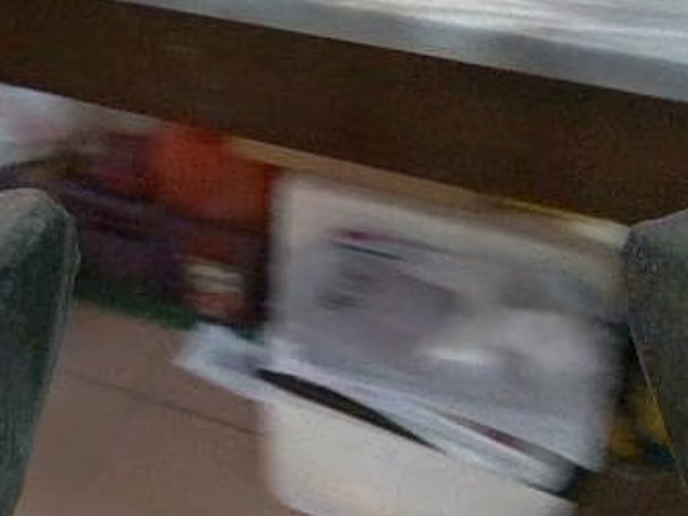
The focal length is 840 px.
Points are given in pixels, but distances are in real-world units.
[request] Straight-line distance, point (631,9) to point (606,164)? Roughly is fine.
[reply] About 63 mm
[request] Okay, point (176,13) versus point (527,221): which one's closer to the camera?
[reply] Point (176,13)
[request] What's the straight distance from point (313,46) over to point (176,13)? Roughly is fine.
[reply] About 70 mm
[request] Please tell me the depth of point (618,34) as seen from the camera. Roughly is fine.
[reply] About 318 mm
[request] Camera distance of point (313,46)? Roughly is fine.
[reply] About 357 mm
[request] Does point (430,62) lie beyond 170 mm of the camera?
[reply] Yes
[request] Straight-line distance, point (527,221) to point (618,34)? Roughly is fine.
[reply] About 631 mm
